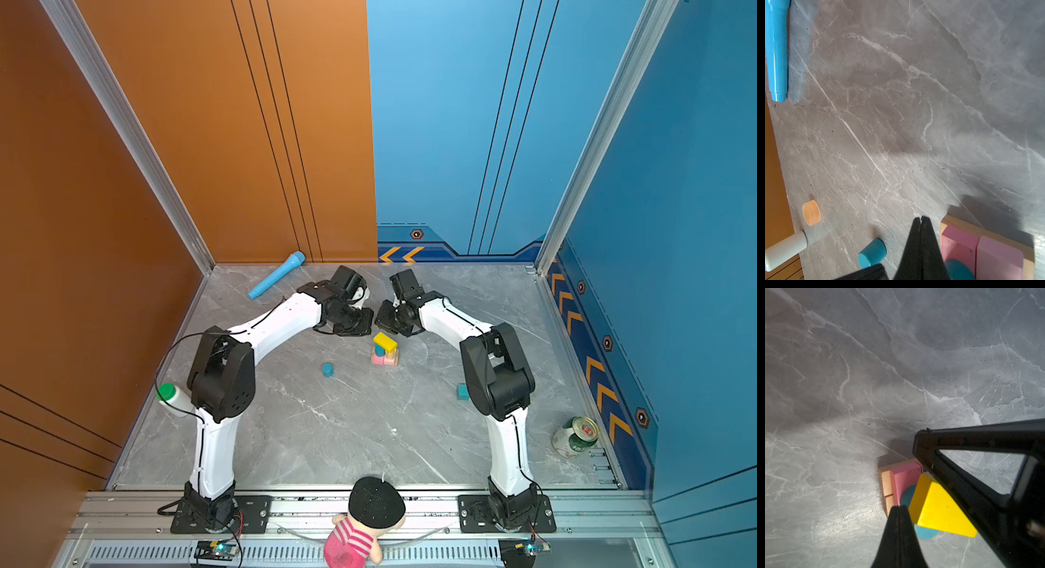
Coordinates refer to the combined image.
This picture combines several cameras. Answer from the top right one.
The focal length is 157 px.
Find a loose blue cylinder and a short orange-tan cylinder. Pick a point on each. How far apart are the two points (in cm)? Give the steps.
Loose blue cylinder: pixel (872, 252), depth ≈ 22.1 cm
Short orange-tan cylinder: pixel (811, 213), depth ≈ 35.9 cm
Offset in the image plane ≈ 18.3 cm
Depth offset = 35.9 − 22.1 = 13.8 cm
Total distance = √(offset in the image plane² + depth offset²) = √(18.3² + 13.8²) = 22.9 cm
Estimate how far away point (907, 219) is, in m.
0.20
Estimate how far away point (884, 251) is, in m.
0.23
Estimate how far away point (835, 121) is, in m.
0.27
